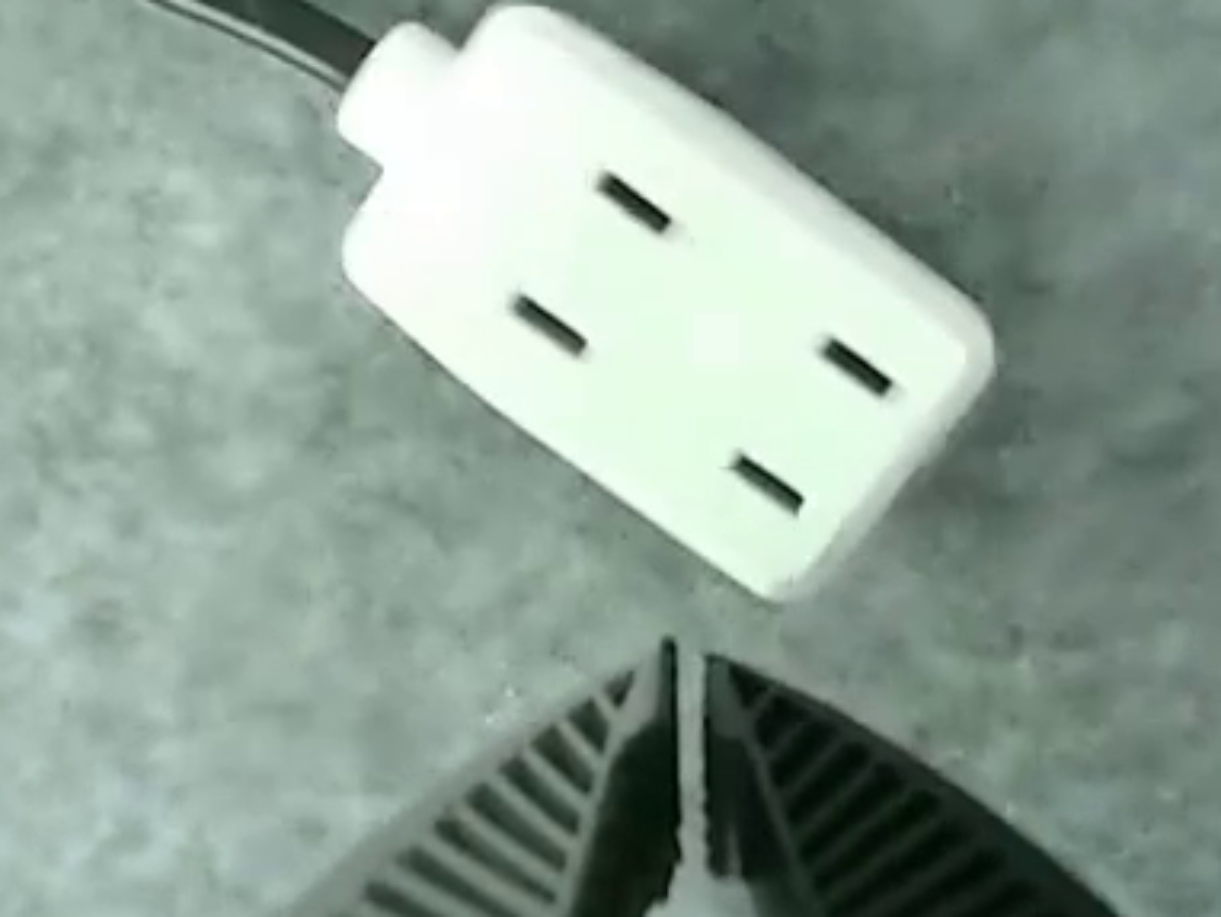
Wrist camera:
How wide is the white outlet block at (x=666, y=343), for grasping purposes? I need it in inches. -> Around 1.1 in.
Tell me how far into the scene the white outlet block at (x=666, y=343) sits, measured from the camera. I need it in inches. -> Around 4.4 in.
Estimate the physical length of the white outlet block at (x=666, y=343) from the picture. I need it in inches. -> Around 2.0 in.
